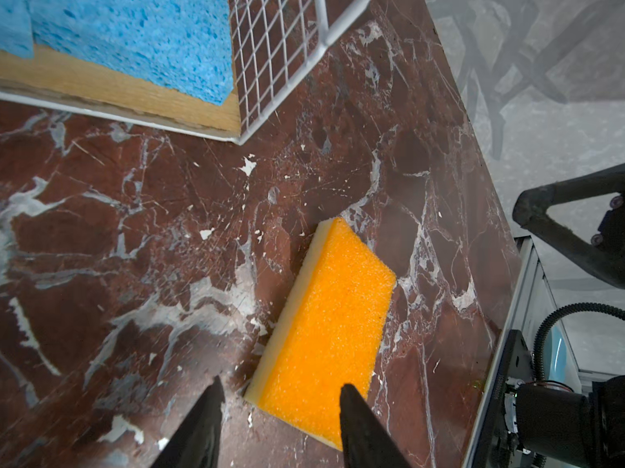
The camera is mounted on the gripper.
Prompt: Which horizontal direction in the camera image points from the orange sponge at <324, 342> toward the blue sponge at <164, 41>: right or left?
Response: Left.

Prompt: Which side of the blue sponge at <164, 41> is the orange sponge at <324, 342> on, right or left?
Response: Right.

